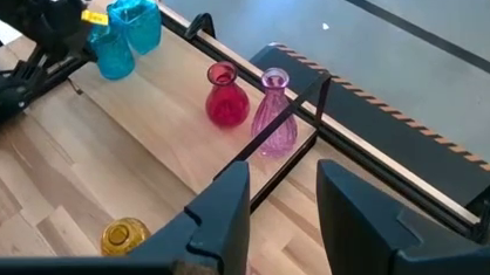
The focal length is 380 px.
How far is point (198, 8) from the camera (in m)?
2.162
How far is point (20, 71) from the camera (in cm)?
52.6
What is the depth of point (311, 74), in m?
1.814
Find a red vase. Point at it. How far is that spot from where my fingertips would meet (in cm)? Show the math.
Where the fingertips would meet: at (286, 175), depth ≈ 10.9 cm
Red vase: at (229, 105), depth ≈ 56.7 cm
Ahead = object depth - fingertip depth = 56.7 - 10.9 = 45.8 cm
Right of the fingertips ≈ -4.0 cm
Down from the fingertips ≈ -2.6 cm
Total distance = √(ahead² + right² + down²) = √(45.8² + (-4.0)² + (-2.6)²) = 46.0 cm
